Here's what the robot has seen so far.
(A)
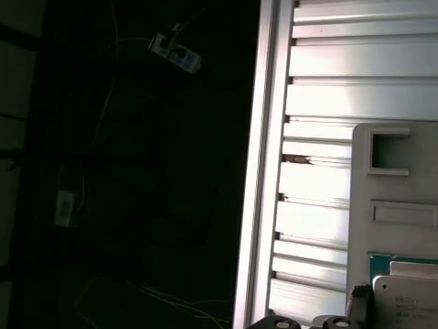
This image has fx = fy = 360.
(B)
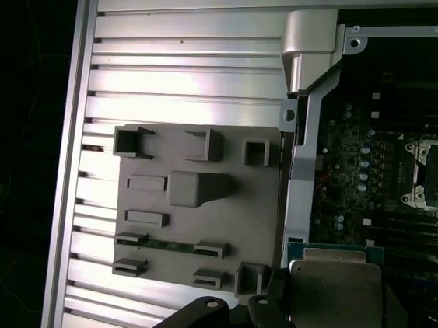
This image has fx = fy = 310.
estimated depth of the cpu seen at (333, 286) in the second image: 12.5 cm
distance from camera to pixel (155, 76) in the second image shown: 36.9 cm
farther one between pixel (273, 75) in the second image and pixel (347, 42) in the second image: Pixel (273, 75) in the second image
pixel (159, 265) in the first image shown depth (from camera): 132.3 cm
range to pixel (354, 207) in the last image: 30.3 cm
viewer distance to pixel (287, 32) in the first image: 33.9 cm
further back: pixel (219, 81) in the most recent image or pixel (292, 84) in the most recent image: Pixel (219, 81) in the most recent image
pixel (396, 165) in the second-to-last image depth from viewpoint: 29.5 cm
